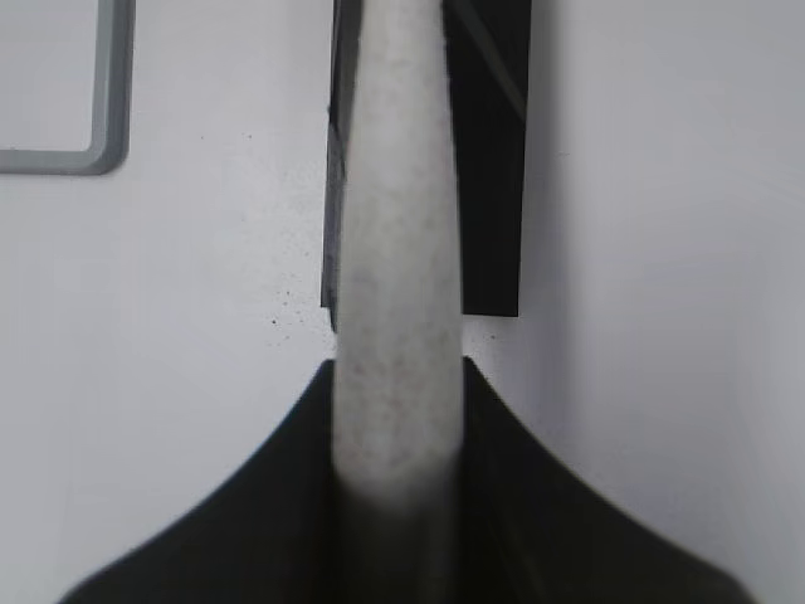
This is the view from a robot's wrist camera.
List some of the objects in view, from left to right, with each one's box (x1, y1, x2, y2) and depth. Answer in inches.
gray plastic frame: [0, 0, 135, 175]; 10.1 in
black rectangular box: [322, 0, 531, 317]; 7.0 in

